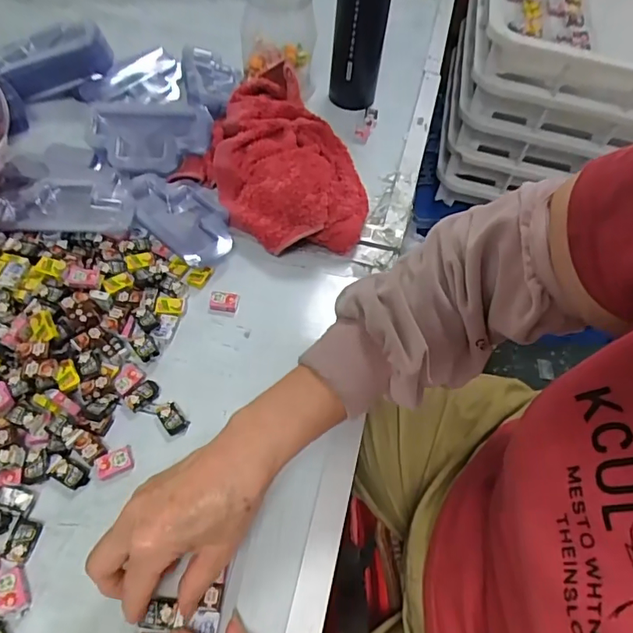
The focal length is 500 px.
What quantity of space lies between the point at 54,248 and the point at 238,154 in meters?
0.213

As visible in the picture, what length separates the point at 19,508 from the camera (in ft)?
1.197

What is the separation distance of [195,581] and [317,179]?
0.371 meters

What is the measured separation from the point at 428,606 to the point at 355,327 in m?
0.217

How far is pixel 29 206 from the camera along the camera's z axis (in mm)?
518

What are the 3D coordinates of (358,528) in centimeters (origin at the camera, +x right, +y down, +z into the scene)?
(5.2, 25.8, 60.3)

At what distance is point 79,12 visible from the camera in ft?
2.608

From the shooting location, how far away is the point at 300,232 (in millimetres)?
491

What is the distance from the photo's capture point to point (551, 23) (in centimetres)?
76.5

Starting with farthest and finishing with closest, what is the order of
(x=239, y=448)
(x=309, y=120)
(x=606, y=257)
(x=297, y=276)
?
(x=309, y=120)
(x=297, y=276)
(x=239, y=448)
(x=606, y=257)

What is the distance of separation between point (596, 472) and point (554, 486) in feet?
0.080

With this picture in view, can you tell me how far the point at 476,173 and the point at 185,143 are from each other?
1.616 feet

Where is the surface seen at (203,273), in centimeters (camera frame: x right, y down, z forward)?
(-11.2, -4.3, 49.5)

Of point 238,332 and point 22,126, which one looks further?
point 22,126

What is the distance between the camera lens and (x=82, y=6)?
2.582 ft

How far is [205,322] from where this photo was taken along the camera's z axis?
474 millimetres

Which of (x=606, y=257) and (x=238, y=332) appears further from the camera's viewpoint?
(x=238, y=332)

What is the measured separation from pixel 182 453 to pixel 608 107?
707mm

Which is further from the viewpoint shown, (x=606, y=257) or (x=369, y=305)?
(x=369, y=305)

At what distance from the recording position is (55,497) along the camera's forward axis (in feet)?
1.235

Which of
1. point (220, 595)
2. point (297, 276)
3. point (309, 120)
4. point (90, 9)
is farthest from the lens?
point (90, 9)

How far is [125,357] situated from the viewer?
437 mm

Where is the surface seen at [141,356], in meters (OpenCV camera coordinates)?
(-0.153, 0.035, 0.434)
